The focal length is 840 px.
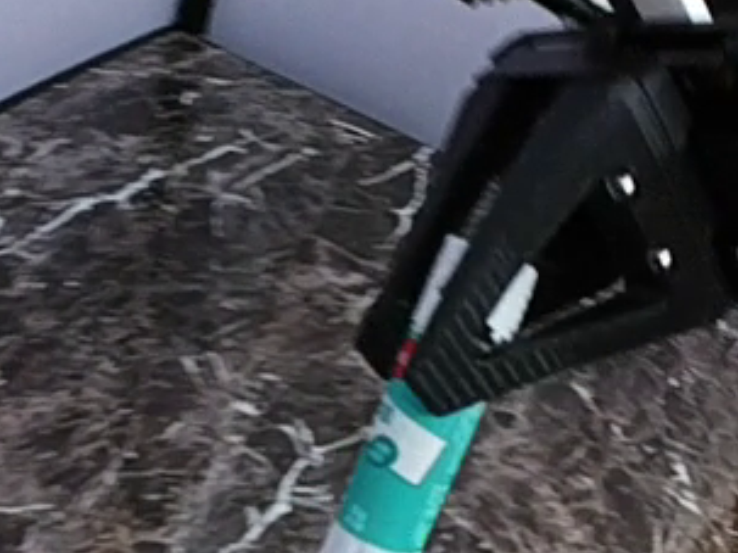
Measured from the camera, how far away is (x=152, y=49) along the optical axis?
0.786 metres

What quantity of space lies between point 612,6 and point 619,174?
39mm

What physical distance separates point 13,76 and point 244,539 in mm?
483

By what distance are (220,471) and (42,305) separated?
0.521ft

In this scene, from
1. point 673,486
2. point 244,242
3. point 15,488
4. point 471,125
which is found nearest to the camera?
point 471,125

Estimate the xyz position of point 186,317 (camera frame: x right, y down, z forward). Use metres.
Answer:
(-0.115, 0.026, 0.520)

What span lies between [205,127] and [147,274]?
20.3 cm

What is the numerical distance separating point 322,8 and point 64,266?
45.3cm

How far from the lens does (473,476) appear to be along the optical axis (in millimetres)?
488

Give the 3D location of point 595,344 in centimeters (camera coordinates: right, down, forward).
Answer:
(5.1, 1.5, 18.5)

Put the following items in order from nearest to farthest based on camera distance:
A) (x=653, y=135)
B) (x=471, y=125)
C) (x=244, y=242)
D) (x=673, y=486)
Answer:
(x=653, y=135) → (x=471, y=125) → (x=673, y=486) → (x=244, y=242)

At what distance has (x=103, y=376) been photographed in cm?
46.3

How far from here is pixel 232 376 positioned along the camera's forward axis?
0.495 meters

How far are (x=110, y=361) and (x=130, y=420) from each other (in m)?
0.045

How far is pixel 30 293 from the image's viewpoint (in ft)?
1.621

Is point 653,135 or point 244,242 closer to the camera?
point 653,135

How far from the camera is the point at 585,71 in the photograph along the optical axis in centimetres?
17.7

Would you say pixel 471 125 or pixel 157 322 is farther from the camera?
pixel 157 322

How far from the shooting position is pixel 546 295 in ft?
0.636

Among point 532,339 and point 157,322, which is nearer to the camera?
point 532,339

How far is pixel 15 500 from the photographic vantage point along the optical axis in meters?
0.383

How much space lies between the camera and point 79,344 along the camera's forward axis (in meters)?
0.475

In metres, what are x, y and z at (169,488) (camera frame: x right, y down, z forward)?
(-0.105, 0.110, 0.419)
